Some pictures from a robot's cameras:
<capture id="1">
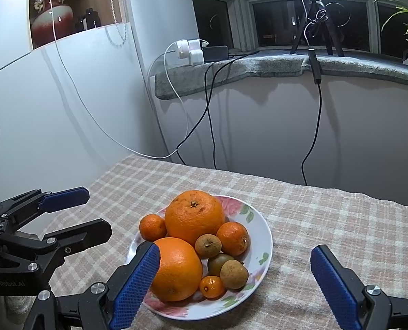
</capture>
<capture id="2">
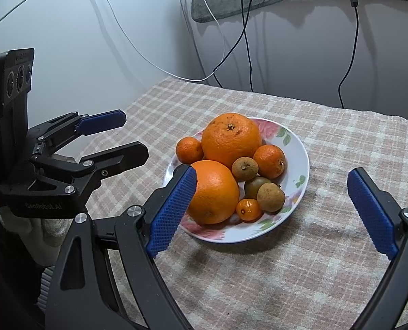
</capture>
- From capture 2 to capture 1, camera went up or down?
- Up.
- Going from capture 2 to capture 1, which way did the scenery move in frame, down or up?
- Down.
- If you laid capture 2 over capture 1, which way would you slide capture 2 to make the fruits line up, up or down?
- Down.
